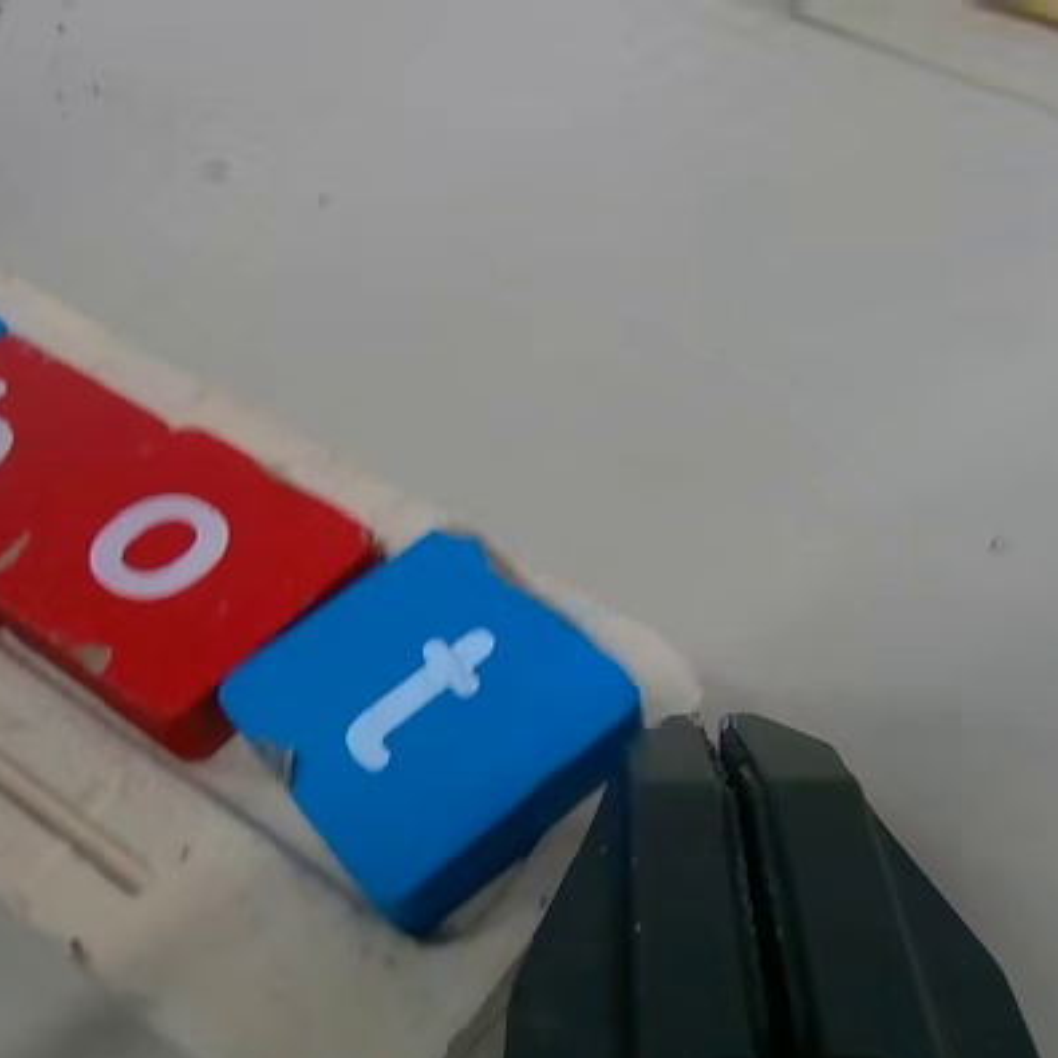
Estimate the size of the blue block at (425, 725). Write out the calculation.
Actual size: about 3.0 cm
Edge pixels: (311, 818), (562, 617)
Size in the image = sqrt((562 - 311)^2 + (818 - 617)^2) = 322 px
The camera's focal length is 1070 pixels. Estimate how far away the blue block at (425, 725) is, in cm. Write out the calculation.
Distance from the camera = focal length * actual size / size in the image = 1070 * 3.0 / 322 = 10.0 cm
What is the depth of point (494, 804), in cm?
9.3
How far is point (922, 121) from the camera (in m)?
0.194
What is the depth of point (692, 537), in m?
0.129
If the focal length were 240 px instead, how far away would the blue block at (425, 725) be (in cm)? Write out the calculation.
Distance from the camera = focal length * actual size / size in the image = 240 * 3.0 / 322 = 2.2 cm
